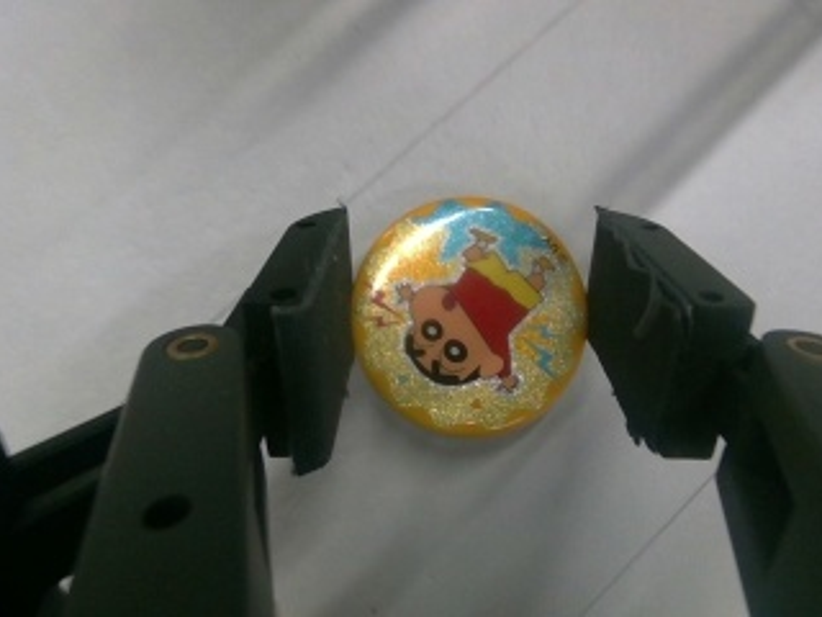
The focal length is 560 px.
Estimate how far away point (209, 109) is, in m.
0.119
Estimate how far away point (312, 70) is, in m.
0.121
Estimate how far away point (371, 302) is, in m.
0.092
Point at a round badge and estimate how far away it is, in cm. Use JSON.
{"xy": [468, 294], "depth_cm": 9.2}
